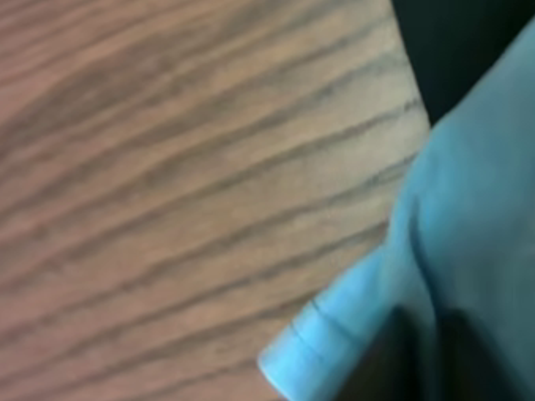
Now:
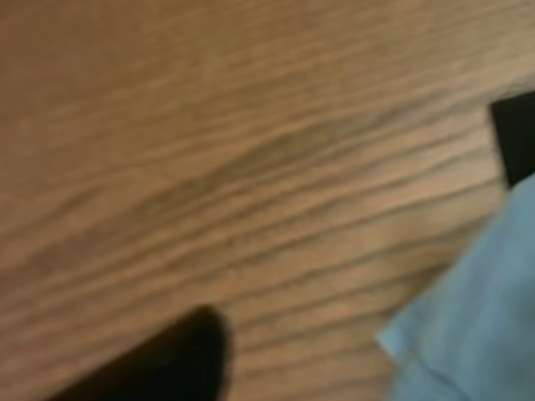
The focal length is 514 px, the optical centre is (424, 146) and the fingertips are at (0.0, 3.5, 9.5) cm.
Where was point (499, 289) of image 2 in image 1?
[428, 272]
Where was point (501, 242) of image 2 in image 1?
[423, 204]
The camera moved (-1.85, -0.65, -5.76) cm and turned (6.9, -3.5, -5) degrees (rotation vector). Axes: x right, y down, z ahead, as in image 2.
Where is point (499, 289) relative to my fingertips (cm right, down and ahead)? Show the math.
Same point in image 1: (428, 272)
Lens distortion: small
Without the rotation = (428, 272) rotated by (-6.9, 3.5, 5) degrees = (446, 341)
Shift in x = 446 - 499 = -53 px
Pixels from centre = 446 - 424 = 22 px
Depth = (focal length × move right - pixels from centre × move ahead) / shift = (514 × (-1.85) - 22 × (-5.76)) / (-53) = (-950.9 - (-126.72)) / (-53) = -824.18 / (-53) = 15.6 cm
Right of the camera = (x - centre x) × depth / focal length = (499 - 424) × 15.6 / 514 = 2.3 cm
Down from the camera = (y - centre y) × depth / focal length = (289 - 146) × 15.6 / 514 = 4.3 cm
Offset = (right, down, depth) - fingertips = (2.3, 4.3, 15.6) - (0.0, 3.5, 9.5) = (2.3, 0.8, 6.1) cm
Between the fingers? no
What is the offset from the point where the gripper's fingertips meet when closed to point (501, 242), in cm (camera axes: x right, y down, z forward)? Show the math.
Same point in image 1: (423, 204)
Lens distortion: small
Without the rotation = (423, 204) rotated by (-6.9, 3.5, 5) degrees = (447, 269)
Shift in x = 447 - 501 = -54 px
Pixels from centre = 447 - 424 = 23 px
Depth = (focal length × move right - pixels from centre × move ahead) / shift = (514 × (-1.85) - 23 × (-5.76)) / (-54) = (-950.9 - (-132.48)) / (-54) = -818.42 / (-54) = 15.2 cm
Right of the camera = (x - centre x) × depth / focal length = (501 - 424) × 15.2 / 514 = 2.3 cm
Down from the camera = (y - centre y) × depth / focal length = (242 - 146) × 15.2 / 514 = 2.8 cm
Offset = (right, down, depth) - fingertips = (2.3, 2.8, 15.2) - (0.0, 3.5, 9.5) = (2.3, -0.7, 5.7) cm
Between the fingers? no
